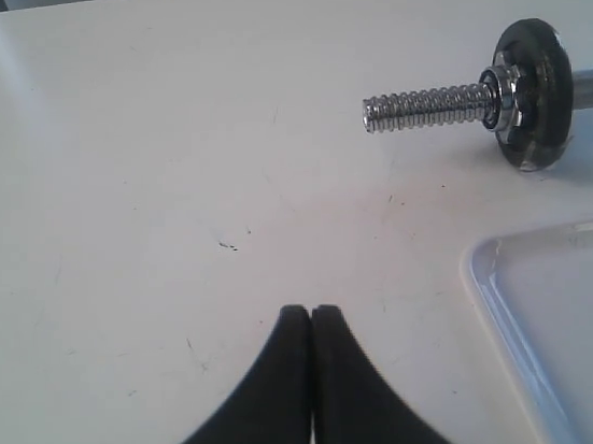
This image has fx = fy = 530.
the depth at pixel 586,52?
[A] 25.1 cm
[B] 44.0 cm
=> B
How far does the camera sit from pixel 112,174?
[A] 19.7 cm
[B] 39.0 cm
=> B
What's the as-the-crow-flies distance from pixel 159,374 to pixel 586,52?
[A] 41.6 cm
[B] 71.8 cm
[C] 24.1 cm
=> A
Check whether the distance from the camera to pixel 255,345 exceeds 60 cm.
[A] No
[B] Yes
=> A
